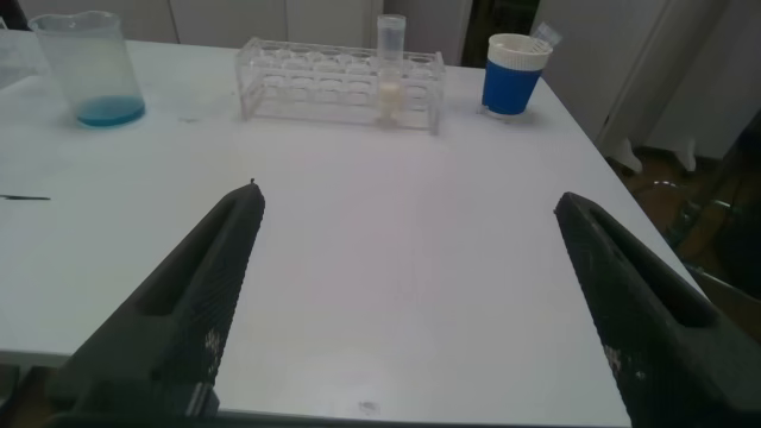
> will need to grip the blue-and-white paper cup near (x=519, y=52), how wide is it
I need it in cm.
I'd estimate 6.3 cm.
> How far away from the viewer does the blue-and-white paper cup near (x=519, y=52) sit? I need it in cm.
Somewhere near 45.0 cm.
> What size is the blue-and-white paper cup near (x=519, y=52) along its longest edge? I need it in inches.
Roughly 4.0 in at its longest.
